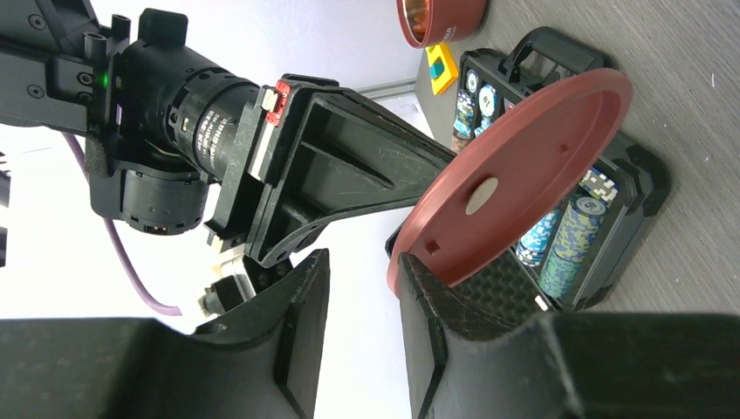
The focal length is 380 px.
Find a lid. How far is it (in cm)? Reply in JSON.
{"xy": [507, 179], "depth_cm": 17.1}
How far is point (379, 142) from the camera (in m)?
0.176
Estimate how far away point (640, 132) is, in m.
0.357
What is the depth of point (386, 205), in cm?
18.1
